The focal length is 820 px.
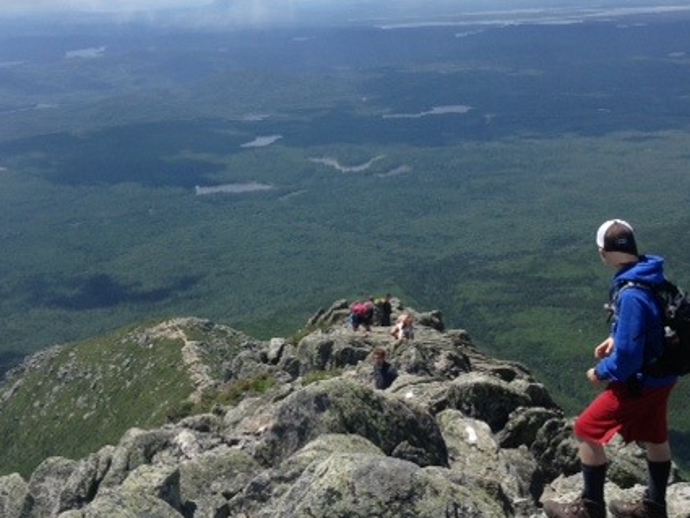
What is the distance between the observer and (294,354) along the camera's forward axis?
5662cm

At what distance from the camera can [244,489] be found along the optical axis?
2259 centimetres

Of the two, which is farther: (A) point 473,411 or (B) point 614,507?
(A) point 473,411

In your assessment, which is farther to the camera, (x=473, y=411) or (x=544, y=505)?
(x=473, y=411)

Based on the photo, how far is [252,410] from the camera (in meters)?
42.1

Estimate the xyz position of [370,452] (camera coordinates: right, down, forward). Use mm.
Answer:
(654, 4945, 21183)

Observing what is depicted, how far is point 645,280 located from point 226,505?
45.8 ft

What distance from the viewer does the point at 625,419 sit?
50.3 ft

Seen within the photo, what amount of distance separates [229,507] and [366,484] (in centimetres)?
826

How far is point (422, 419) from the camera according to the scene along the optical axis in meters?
24.4

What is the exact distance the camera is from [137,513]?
2138 cm

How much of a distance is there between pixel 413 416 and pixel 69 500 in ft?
51.6

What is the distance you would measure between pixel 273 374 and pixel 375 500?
1625 inches

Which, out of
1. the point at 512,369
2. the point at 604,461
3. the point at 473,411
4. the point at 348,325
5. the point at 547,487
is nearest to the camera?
the point at 604,461

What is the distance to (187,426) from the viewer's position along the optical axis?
3994cm

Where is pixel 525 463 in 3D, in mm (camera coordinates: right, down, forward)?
(5133, 5849, 23853)

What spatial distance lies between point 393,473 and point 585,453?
144 inches

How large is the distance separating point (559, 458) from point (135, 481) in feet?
41.5

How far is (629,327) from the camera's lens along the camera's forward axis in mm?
14152

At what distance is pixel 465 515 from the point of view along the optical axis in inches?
608

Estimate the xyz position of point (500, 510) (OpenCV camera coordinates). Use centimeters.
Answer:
(295, 479, 1590)

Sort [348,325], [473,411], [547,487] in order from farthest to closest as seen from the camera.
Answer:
[348,325] > [473,411] > [547,487]
